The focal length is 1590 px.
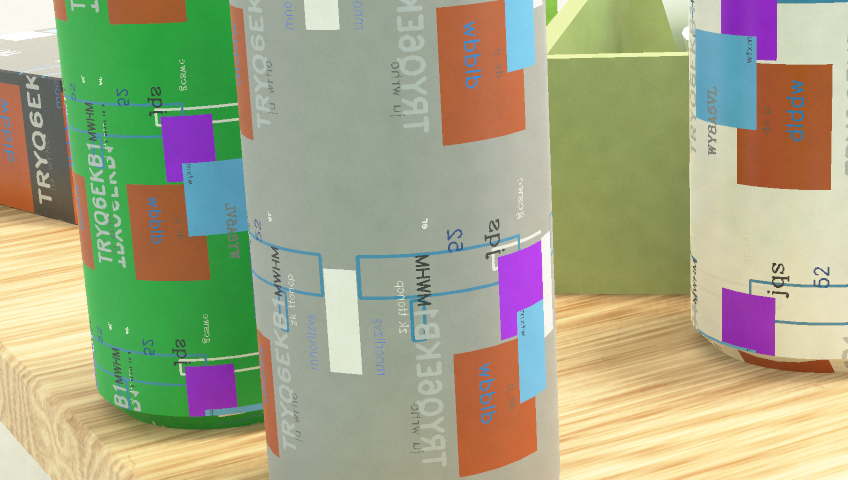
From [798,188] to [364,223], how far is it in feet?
0.471

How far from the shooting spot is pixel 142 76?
14.97 inches

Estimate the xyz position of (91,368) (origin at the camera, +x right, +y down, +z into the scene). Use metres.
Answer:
(-0.096, 0.037, 0.460)

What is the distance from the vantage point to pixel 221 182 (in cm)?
38.7

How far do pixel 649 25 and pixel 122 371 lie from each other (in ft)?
1.651

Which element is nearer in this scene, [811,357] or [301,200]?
[301,200]

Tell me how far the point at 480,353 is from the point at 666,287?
0.184 meters

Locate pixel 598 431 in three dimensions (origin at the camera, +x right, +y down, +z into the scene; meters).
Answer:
(0.043, 0.047, 0.394)

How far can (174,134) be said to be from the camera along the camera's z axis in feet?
1.257

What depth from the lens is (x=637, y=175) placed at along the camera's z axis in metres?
0.490

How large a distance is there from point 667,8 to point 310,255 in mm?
442

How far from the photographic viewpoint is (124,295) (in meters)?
0.399

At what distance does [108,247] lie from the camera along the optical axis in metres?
0.399

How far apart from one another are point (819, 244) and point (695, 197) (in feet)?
0.133

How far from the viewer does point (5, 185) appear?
657 mm

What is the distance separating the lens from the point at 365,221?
0.314m

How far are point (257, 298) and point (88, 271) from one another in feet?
0.284

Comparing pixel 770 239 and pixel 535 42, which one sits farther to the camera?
pixel 770 239

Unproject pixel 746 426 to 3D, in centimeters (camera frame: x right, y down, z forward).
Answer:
(8.0, 4.6, 39.3)

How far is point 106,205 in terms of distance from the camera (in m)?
0.395

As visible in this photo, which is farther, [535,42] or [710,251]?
[710,251]
